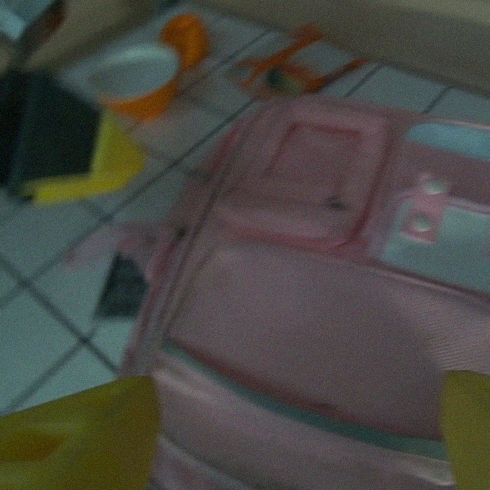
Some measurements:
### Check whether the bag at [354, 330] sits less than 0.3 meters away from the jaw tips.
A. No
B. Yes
B

